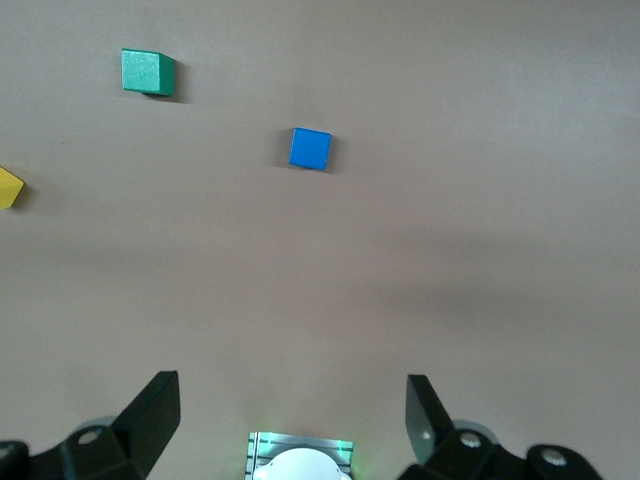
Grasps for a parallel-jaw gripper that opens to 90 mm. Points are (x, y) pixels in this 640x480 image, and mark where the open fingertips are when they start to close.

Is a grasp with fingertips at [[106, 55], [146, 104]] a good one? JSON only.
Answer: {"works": false, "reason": "slips"}

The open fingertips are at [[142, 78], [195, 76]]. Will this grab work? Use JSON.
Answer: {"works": false, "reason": "finger_hits_object"}

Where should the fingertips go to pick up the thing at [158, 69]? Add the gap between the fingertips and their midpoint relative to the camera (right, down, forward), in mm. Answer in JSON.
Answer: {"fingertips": [[149, 40], [151, 106]], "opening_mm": 84, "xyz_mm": [-233, -226, 520]}

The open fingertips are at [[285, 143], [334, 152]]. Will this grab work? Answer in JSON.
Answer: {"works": true}

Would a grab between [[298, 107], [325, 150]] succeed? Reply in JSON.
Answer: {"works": false, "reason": "finger_hits_object"}

